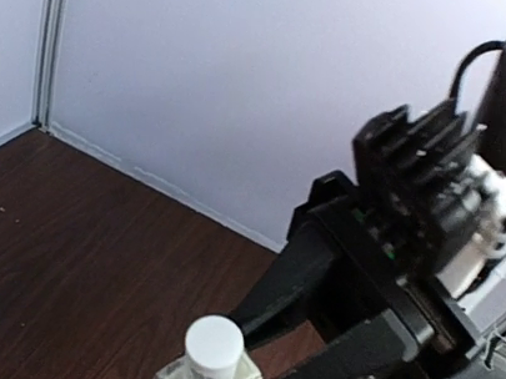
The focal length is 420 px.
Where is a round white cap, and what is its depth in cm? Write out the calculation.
Location: (215, 340)
Opposite edges: (185, 342), (243, 342)
Size in the image = 243 − 185 = 58 px
True size ≈ 1.6 cm
Distance = focal length × true size ÷ size in the image = 420 × 1.6 ÷ 58 = 11.6 cm
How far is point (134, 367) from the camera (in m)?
0.481
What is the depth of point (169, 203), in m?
0.727
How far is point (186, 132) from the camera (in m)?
0.722
